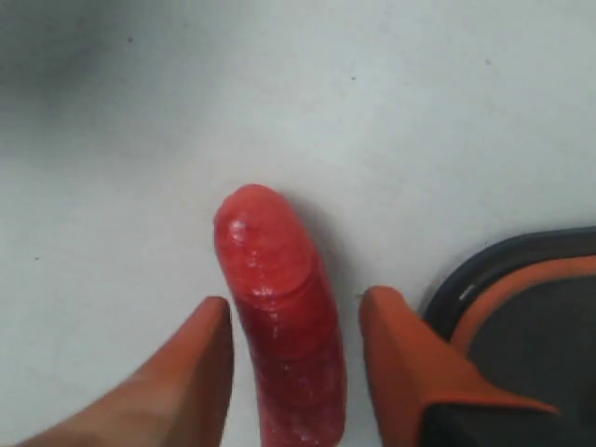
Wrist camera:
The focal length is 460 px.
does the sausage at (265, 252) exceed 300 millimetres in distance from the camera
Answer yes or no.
no
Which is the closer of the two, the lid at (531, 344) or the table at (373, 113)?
table
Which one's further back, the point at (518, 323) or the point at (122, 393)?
point at (518, 323)
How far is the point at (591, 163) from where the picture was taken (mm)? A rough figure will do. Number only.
154
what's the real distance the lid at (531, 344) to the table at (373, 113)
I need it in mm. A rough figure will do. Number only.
102
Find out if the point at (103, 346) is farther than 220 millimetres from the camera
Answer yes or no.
no
